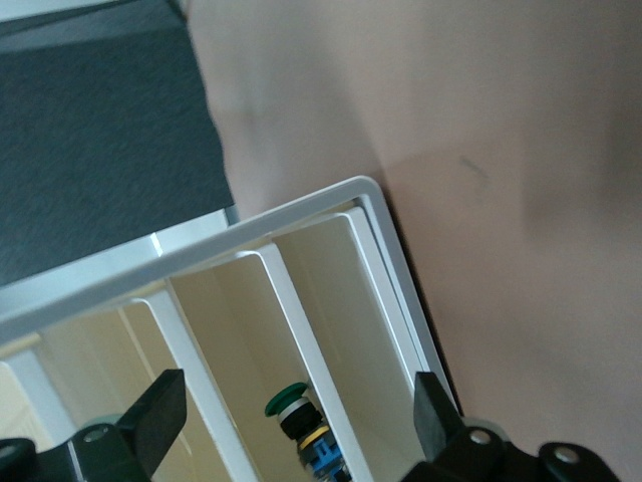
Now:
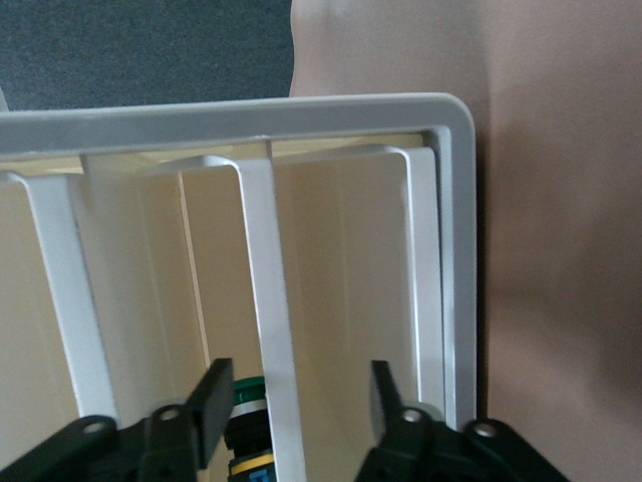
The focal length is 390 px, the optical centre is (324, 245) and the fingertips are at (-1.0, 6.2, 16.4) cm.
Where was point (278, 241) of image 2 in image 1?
[293, 288]
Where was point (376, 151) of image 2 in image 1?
[328, 217]
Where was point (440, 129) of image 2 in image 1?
[362, 195]
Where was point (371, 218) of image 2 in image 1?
[335, 255]
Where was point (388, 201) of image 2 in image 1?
[343, 243]
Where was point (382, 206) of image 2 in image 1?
[340, 246]
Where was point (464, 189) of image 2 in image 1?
[386, 223]
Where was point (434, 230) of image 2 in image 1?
[377, 252]
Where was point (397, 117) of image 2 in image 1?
[337, 198]
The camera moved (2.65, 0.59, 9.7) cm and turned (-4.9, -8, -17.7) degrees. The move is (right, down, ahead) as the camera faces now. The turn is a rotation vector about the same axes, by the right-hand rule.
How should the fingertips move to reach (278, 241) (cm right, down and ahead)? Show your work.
Match in image 1: (293, 288)
Lens distortion: small
With the camera's turn undone = (293, 288) rotated by (4.9, 8, 17.7) degrees = (340, 252)
Parallax in x = 340 - 278 = 62 px
Pixels from centre = 340 - 324 = 16 px
Depth = (focal length · move right - pixels from centre · move ahead) / parallax = (390 · 2.65 - 16 · 9.7) / 62 = (1033.5 - 155.2) / 62 = 878.3 / 62 = 14.2 cm
Right of the camera = (x - centre x) · depth / focal length = (278 - 324) · 14.2 / 390 = -1.7 cm
Down from the camera = (y - centre y) · depth / focal length = (241 - 245) · 14.2 / 390 = -0.1 cm
Offset = (right, down, depth) - fingertips = (-1.7, -0.1, 14.2) - (-1.0, 6.2, 16.4) = (-0.7, -6.3, -2.2) cm
Would closing now pinch that exact spot? no
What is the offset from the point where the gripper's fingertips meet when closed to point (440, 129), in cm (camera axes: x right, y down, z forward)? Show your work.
Match in image 1: (362, 195)
Lens distortion: small
With the camera's turn undone = (362, 195) rotated by (4.9, 8, 17.7) degrees = (438, 182)
Parallax in y = 182 - 129 = 53 px
Pixels from centre = 182 - 245 = -63 px
Depth = (focal length · move down - pixels from centre · move ahead) / parallax = (390 · 0.59 - (-63) · 9.7) / 53 = (230.1 - (-611.1)) / 53 = 841.2 / 53 = 15.9 cm
Right of the camera = (x - centre x) · depth / focal length = (440 - 324) · 15.9 / 390 = 4.7 cm
Down from the camera = (y - centre y) · depth / focal length = (129 - 245) · 15.9 / 390 = -4.7 cm
Offset = (right, down, depth) - fingertips = (4.7, -4.7, 15.9) - (-1.0, 6.2, 16.4) = (5.7, -10.9, -0.5) cm
Would closing now pinch that exact spot? no
